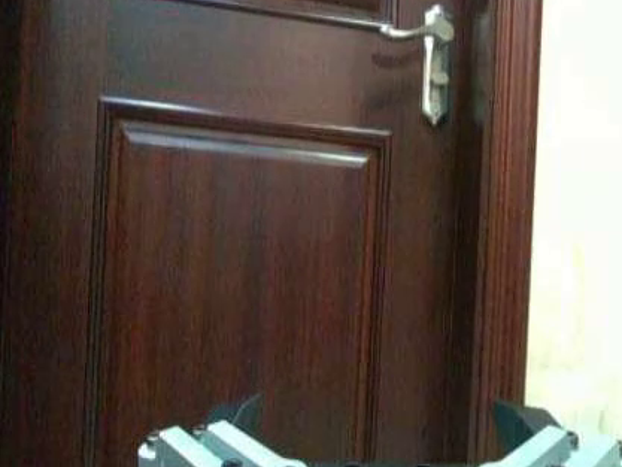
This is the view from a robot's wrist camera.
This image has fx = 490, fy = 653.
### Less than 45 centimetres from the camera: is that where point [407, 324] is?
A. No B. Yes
A. No

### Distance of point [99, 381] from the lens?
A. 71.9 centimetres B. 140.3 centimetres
A. 71.9 centimetres

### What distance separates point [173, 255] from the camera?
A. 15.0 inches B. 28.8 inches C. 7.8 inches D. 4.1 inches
B. 28.8 inches

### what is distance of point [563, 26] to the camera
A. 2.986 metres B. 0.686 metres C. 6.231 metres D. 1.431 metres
B. 0.686 metres

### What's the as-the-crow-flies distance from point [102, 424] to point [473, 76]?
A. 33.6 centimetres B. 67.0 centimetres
B. 67.0 centimetres

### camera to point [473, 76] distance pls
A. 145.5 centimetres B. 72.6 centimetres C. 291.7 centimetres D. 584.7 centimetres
B. 72.6 centimetres

